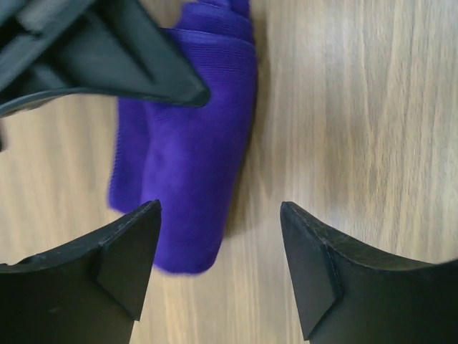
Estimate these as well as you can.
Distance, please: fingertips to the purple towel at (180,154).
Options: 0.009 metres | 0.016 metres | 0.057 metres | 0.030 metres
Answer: 0.057 metres
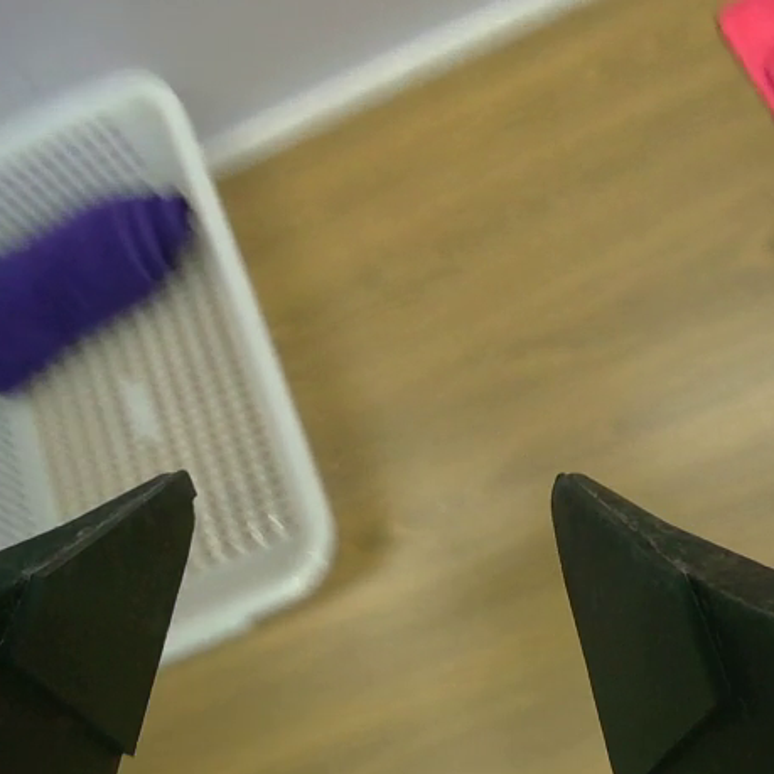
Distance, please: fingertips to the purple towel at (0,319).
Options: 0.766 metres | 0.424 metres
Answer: 0.424 metres
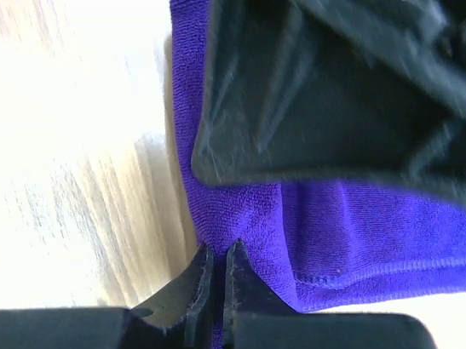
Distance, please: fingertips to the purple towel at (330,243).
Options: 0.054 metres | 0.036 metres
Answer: 0.054 metres
